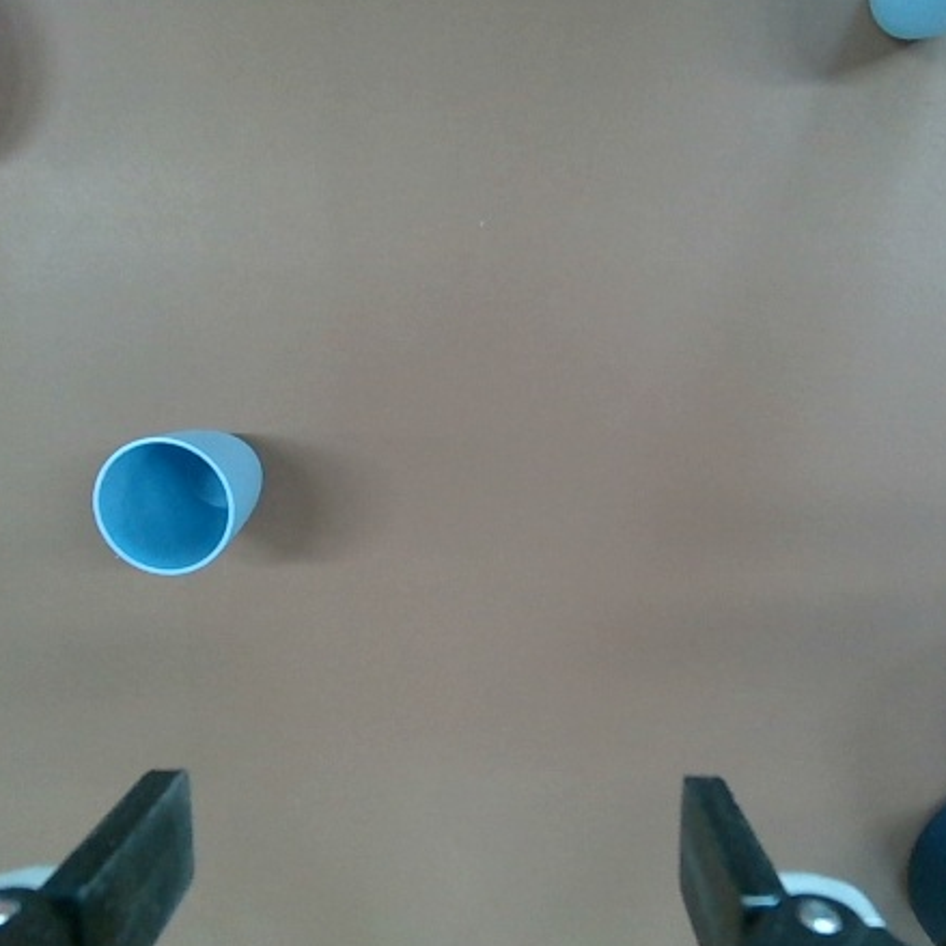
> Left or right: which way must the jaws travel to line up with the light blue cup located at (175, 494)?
left
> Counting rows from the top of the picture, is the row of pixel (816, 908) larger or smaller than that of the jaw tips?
larger
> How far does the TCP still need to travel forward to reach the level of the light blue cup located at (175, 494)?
0.378 m
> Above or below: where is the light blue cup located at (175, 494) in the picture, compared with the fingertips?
above
